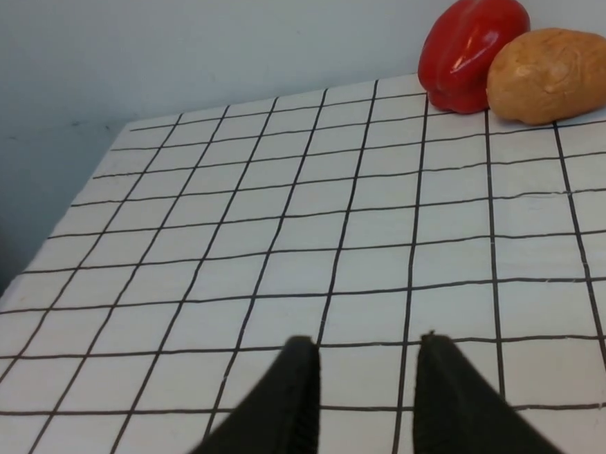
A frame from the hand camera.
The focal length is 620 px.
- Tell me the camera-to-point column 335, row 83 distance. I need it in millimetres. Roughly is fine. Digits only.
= 566
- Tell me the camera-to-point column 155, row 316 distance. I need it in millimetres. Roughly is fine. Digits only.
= 379
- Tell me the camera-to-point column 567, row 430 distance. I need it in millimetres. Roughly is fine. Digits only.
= 252
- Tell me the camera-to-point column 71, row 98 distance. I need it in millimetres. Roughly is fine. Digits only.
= 611
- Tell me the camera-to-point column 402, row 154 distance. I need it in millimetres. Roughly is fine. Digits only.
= 448
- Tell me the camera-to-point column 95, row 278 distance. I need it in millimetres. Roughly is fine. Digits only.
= 424
